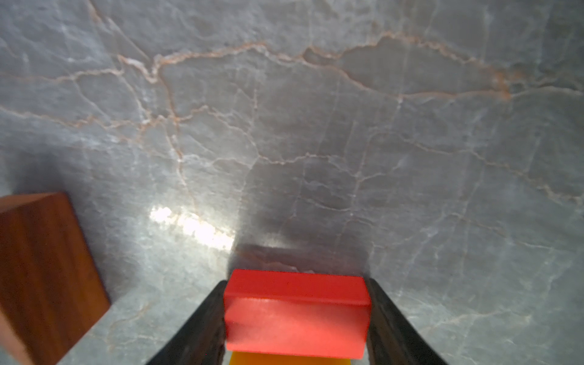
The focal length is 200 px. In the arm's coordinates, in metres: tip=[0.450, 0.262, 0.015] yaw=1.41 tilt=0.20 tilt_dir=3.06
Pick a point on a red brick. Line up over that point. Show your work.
Red brick: pixel (297, 323)
Where the gripper would land: (293, 295)
Gap right in the image ≈ 0.002 m
Gap up in the image ≈ 0.000 m
Image right, in the arm's axes = (cos(yaw), sin(yaw)) = (cos(1.41), sin(1.41)) = (0.160, 0.987)
Image up, in the arm's axes = (-sin(yaw), cos(yaw)) = (-0.987, 0.160)
Move = gap right × image right + gap up × image up = 0.002 × (0.160, 0.987) + 0.000 × (-0.987, 0.160) = (0.000, 0.002) m
Target = tip + move = (0.450, 0.262) + (0.000, 0.002) = (0.450, 0.264) m
Length of the move = √(0.000² + 0.002²) = 0.002 m
Lined up already (within 0.02 m)? 0.002 < 0.02, so yes
